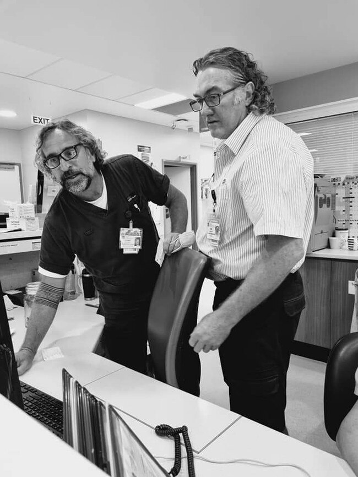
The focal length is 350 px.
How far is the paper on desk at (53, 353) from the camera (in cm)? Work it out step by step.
Edges: (41, 356), (61, 351)
Physical size ≈ 8.6 cm
Size in pixels = sqrt((61 - 41)^2 + (356 - 351)^2) = 21 px
Depth = focal length * physical size / size in pixels = 350 * 8.6 / 21 = 143.3 cm
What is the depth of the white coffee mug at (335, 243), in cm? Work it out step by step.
Edges: (328, 241), (344, 241)
Physical size ≈ 15.0 cm
Size in pixels = 344 - 328 = 16 px
Depth = focal length * physical size / size in pixels = 350 * 15.0 / 16 = 328.1 cm
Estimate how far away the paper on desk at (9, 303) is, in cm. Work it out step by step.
Edges: (6, 294), (10, 310)
Physical size ≈ 10.2 cm
Size in pixels = sqrt((10 - 6)^2 + (310 - 294)^2) = 16 px
Depth = focal length * physical size / size in pixels = 350 * 10.2 / 16 = 223.1 cm
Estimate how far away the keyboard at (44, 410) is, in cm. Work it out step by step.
Edges: (20, 382), (62, 439)
Physical size ≈ 21.2 cm
Size in pixels = sqrt((62 - 20)^2 + (439 - 382)^2) = 71 px
Depth = focal length * physical size / size in pixels = 350 * 21.2 / 71 = 104.5 cm
